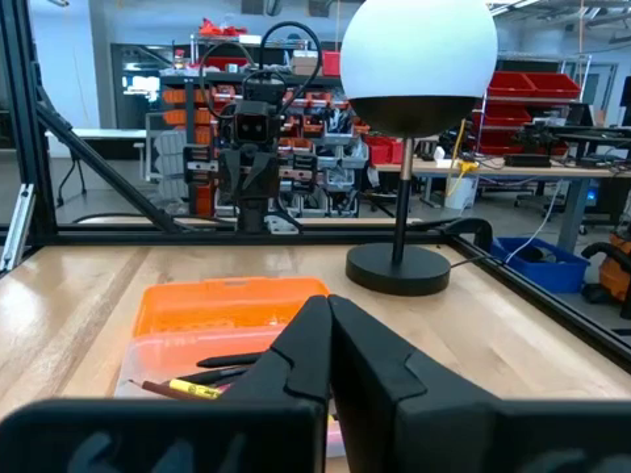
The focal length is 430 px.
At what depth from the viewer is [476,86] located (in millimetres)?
524

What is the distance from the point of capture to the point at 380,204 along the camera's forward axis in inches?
131.90

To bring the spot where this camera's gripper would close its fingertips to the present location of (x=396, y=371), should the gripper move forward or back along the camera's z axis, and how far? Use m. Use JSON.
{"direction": "back", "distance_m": 0.043}

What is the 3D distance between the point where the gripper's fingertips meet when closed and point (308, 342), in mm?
33

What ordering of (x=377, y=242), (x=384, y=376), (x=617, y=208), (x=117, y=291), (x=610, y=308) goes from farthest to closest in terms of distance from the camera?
(x=617, y=208) > (x=610, y=308) > (x=377, y=242) > (x=117, y=291) > (x=384, y=376)

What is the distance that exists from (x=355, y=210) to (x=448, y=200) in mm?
1476

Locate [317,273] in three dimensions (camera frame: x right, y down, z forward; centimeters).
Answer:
(0.1, 5.7, 64.2)

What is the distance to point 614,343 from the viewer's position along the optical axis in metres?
0.475

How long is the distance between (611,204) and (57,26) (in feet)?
17.880

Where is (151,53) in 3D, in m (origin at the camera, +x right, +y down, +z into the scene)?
(-1.766, -1.973, 4.430)

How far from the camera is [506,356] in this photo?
45.9cm

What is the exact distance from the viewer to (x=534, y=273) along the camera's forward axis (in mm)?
2456

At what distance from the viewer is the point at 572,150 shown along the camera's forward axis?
361.1 cm

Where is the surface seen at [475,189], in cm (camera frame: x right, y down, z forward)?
(129.6, -38.1, 357.3)

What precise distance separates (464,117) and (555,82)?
374.2cm

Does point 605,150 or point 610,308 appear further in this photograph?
point 605,150

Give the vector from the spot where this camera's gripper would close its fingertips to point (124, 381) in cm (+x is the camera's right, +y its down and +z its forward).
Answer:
(-17.1, 10.9, 25.0)

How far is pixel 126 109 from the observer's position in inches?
177.48

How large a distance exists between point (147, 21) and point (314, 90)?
3151 mm

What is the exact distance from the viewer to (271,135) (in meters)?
0.591

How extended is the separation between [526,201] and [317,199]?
2.609 metres

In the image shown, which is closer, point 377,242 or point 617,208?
point 377,242

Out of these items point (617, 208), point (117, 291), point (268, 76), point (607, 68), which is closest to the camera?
point (117, 291)

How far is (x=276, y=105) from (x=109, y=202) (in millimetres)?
3080

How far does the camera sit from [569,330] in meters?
0.521

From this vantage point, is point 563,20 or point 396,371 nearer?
point 396,371

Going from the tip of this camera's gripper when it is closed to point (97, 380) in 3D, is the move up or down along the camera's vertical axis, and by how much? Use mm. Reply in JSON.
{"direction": "down", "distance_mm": 113}
